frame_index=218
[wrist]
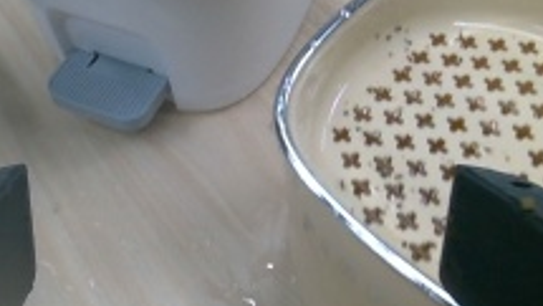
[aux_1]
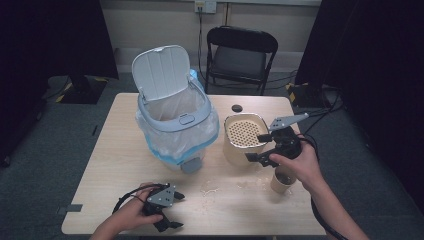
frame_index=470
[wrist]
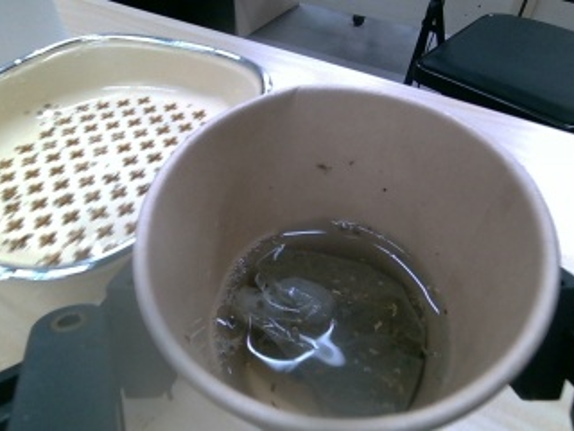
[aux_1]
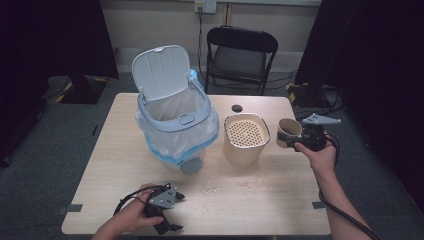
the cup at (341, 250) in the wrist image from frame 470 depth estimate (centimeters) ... 13.3
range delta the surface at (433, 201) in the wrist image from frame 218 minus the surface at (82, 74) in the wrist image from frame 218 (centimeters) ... -12.0
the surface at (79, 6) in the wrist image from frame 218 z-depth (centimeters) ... 27.3
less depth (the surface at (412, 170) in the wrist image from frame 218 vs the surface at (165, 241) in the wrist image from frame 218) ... surface at (412, 170) in the wrist image from frame 218
